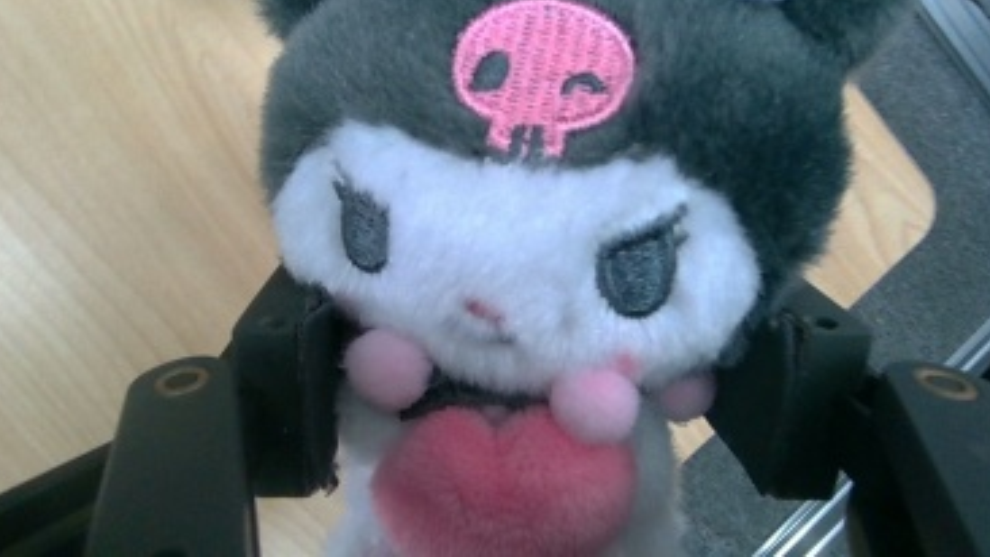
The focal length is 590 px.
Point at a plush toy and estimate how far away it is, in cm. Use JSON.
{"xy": [558, 147], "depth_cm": 6.6}
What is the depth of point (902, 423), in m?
0.061
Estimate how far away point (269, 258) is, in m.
0.291
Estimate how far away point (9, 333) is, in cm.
27.7
